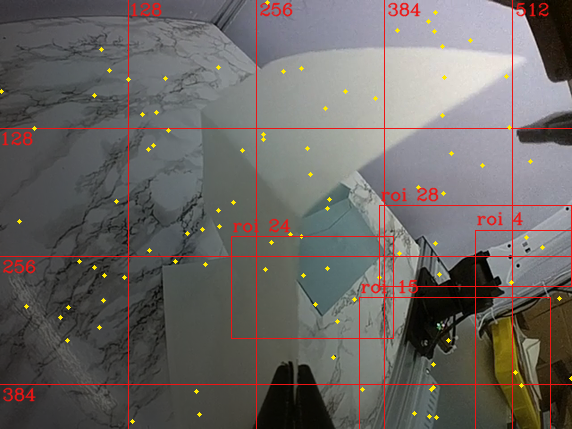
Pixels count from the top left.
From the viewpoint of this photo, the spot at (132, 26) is 39 centimetres away.
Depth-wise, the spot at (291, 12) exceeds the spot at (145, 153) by 28 centimetres.
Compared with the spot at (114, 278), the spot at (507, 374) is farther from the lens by 31 centimetres.
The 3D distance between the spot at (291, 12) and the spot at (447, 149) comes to 46 centimetres.
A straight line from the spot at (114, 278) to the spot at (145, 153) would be 14 centimetres long.
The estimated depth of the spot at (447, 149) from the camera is 56 centimetres.
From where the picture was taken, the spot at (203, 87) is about 42 centimetres away.
